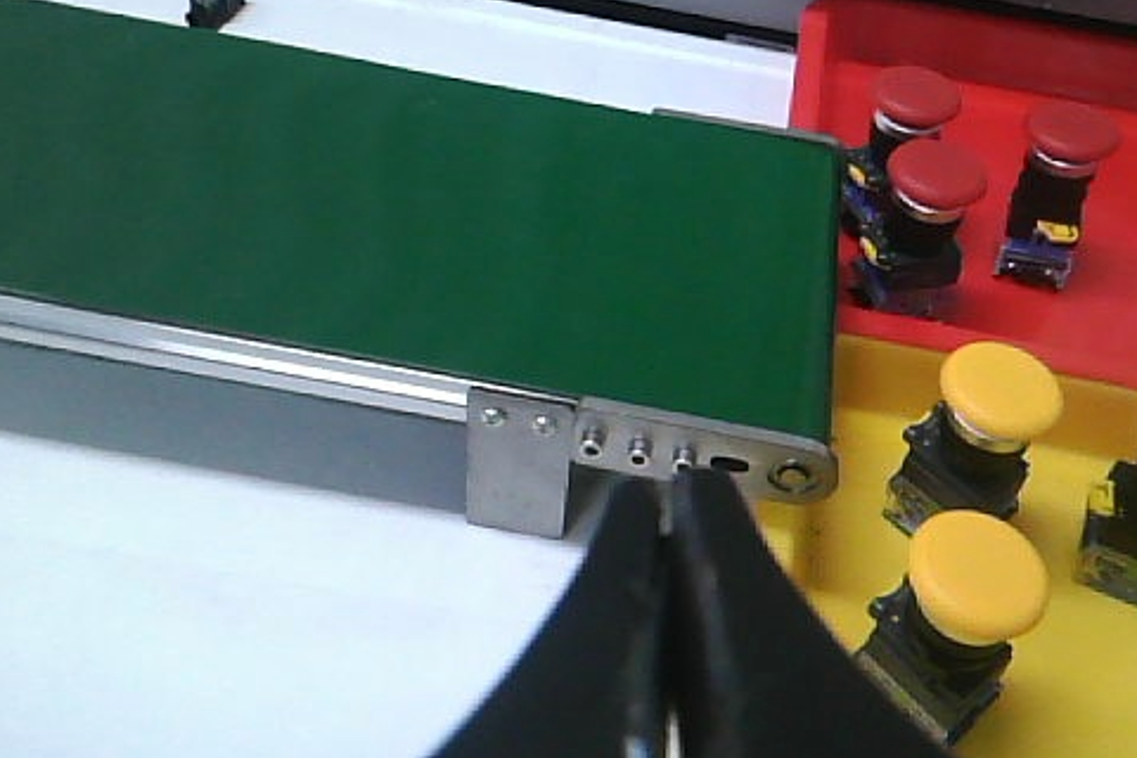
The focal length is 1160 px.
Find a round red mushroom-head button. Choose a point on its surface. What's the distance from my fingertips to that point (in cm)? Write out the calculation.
Where the fingertips would meet: at (695, 567), depth ~ 11.7 cm
Round red mushroom-head button: at (1081, 133), depth ~ 46.7 cm
Ahead = object depth - fingertip depth = 46.7 - 11.7 = 35.0 cm
Right of the fingertips ~ 16.3 cm
Down from the fingertips ~ -7.7 cm
Total distance = sqrt(ahead**2 + right**2 + down**2) = sqrt(35.0**2 + 16.3**2 + (-7.7)**2) = 39.4 cm
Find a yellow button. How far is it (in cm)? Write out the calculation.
Position in the image: (974, 572)
Edge pixels: (949, 513), (1005, 638)
Span in pixels = sqrt((1005 - 949)**2 + (638 - 513)**2) = 137 px
True span ~ 3.5 cm
Distance = focal length * true span / span in pixels = 1160 * 3.5 / 137 = 29.6 cm
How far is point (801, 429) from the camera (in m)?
0.350
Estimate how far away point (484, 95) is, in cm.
45.4
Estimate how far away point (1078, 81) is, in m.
0.615
